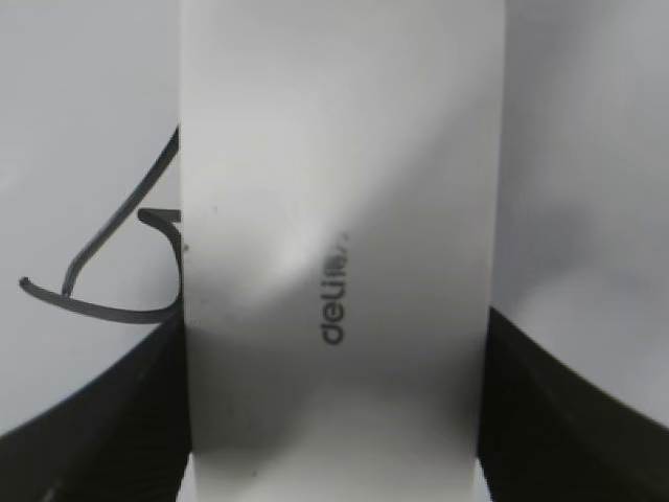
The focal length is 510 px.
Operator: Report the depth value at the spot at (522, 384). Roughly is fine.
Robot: 8 centimetres
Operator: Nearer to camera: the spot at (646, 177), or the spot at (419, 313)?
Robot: the spot at (419, 313)
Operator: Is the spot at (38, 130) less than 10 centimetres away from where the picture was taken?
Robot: no
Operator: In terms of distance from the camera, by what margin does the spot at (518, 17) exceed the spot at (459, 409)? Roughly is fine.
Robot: 5 centimetres
